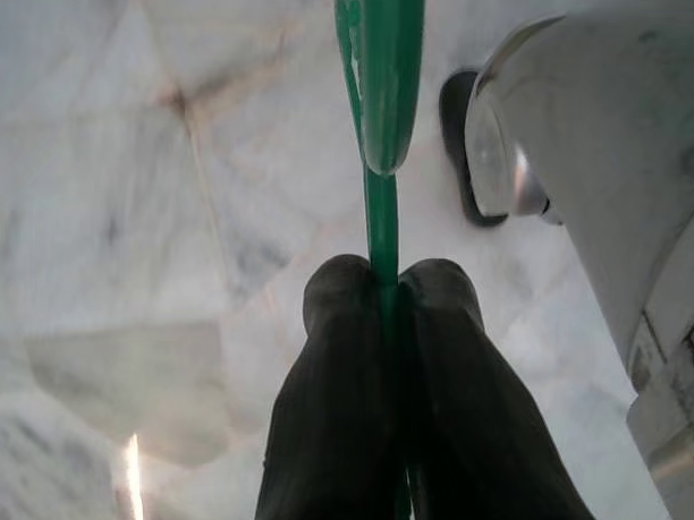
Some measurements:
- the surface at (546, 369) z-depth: 0.620 meters
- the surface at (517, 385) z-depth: 0.066 meters
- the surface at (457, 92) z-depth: 0.533 meters
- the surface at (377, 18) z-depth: 0.061 meters
